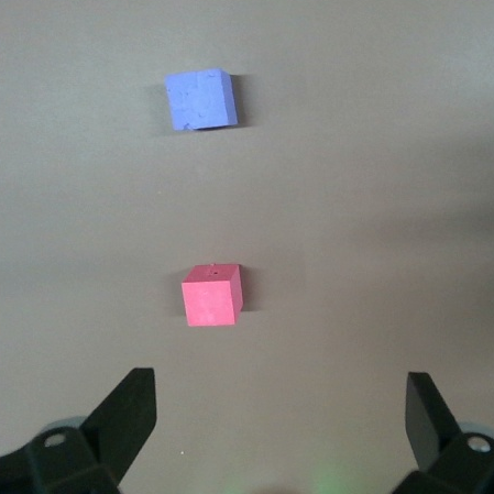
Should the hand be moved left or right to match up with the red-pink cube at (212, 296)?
Left

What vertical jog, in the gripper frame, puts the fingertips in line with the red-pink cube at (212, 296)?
Down by 1.7 inches

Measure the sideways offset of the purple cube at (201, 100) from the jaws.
Left by 4.1 inches

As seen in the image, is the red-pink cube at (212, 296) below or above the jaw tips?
Above

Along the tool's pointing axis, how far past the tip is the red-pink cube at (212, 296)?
13.9 inches

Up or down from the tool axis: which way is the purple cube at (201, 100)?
Up

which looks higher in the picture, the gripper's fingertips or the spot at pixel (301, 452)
The gripper's fingertips

